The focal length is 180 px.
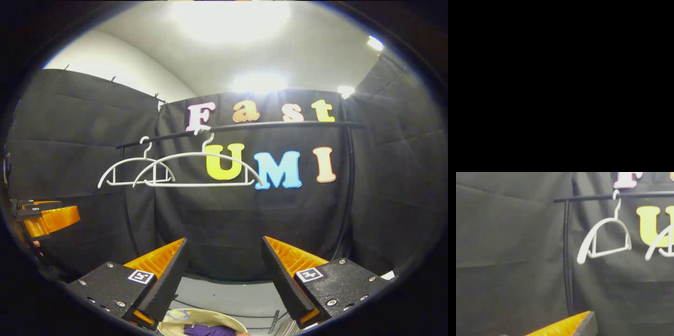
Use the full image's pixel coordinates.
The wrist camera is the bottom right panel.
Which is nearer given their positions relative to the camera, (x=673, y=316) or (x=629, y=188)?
(x=673, y=316)

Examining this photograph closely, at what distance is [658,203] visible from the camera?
3.330 feet

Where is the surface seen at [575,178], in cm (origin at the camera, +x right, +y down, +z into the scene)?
(5.9, -73.0, 140.2)

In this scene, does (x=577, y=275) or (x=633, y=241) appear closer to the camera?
(x=633, y=241)

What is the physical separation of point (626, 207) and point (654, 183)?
0.308 m

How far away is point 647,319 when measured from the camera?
102.2cm

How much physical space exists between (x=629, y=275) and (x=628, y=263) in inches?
3.57

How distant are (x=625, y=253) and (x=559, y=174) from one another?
2.832 feet

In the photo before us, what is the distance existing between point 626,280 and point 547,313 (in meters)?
0.606

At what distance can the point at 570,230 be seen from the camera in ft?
4.488

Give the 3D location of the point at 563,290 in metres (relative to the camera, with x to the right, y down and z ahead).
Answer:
(-0.027, 0.303, 1.308)

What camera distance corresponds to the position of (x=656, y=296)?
984 mm

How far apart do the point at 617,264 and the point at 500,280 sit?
2.448 ft

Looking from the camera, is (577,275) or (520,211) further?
(577,275)

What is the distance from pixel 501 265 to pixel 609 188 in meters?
1.019

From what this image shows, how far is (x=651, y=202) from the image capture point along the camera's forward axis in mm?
1042

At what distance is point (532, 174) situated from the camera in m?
1.085

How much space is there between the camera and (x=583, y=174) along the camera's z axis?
1.387m

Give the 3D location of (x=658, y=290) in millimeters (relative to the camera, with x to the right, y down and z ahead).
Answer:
(561, 281, 975)

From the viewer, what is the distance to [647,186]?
1.083m

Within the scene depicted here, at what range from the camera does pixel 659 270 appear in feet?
3.190
